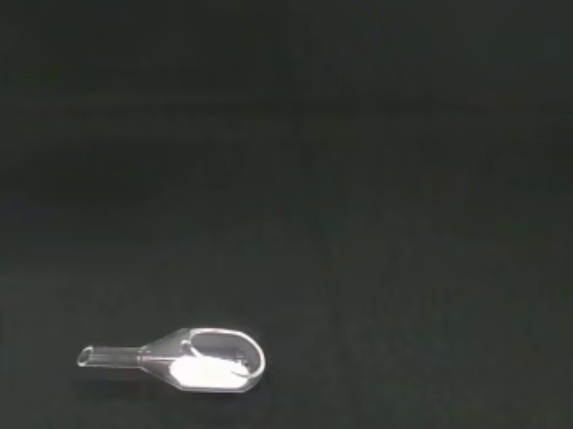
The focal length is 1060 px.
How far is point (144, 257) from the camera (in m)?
0.682
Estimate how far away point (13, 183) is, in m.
0.735
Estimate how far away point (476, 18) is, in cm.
90.5
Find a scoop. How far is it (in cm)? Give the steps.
Position in the image: (191, 362)
Edges: (82, 351), (264, 364)
Size in pixels = sqrt((264 - 82)^2 + (364 - 351)^2) = 182 px
Actual size ≈ 10.5 cm
Depth = focal length * actual size / size in pixels = 1060 * 10.5 / 182 = 61.2 cm
